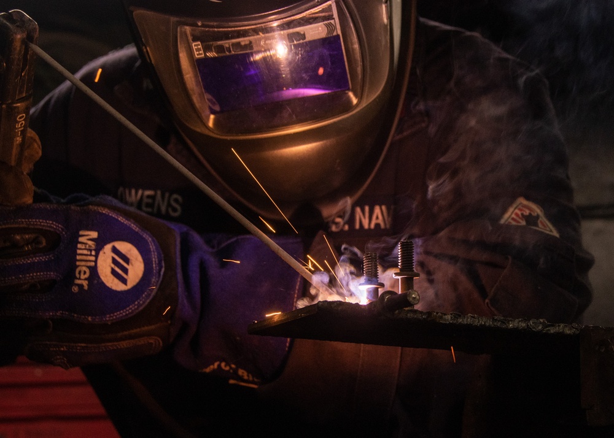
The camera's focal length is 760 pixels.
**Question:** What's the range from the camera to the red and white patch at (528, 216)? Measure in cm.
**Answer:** 68.1

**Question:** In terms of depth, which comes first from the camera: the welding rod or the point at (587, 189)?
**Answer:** welding rod

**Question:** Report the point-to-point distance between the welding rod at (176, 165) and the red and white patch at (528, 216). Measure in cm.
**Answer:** 31.5

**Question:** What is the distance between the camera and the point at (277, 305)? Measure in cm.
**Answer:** 65.2

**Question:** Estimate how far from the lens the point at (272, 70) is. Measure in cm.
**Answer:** 70.9

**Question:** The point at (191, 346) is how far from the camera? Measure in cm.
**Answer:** 66.0

